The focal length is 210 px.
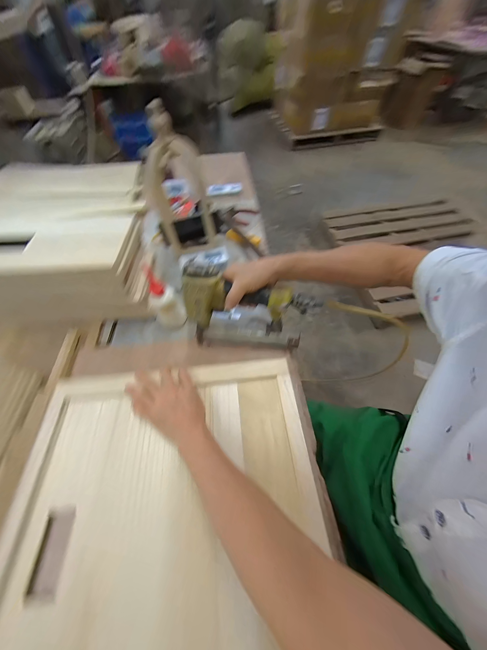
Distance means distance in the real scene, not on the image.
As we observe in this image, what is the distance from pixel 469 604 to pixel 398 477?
0.16 metres

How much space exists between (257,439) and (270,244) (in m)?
1.55

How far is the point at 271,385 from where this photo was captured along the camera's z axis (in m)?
0.41

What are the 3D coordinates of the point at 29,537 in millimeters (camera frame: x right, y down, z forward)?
(-305, 303, 303)

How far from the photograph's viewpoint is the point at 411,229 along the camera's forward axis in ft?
5.56

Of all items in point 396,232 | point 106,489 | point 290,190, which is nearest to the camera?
point 106,489

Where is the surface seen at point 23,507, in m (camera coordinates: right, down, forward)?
(-0.330, 0.273, 0.318)

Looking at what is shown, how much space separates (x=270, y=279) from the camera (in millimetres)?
358

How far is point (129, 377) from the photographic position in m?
0.42

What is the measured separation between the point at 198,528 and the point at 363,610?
0.25m

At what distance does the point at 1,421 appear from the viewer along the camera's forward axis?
395 mm

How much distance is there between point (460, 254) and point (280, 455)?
1.226 ft

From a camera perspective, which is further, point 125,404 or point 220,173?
point 220,173

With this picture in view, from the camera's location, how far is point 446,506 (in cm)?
19.4

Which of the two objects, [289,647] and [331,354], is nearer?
[289,647]

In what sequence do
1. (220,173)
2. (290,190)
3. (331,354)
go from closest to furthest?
(220,173)
(331,354)
(290,190)

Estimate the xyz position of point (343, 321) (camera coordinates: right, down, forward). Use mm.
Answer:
(620, -21, 1311)

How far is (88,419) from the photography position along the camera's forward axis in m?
0.38

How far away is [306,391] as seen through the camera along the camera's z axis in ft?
3.54

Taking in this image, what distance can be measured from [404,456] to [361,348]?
998mm

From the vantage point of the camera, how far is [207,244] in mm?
599

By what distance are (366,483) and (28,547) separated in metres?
0.52

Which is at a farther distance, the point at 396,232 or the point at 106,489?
the point at 396,232
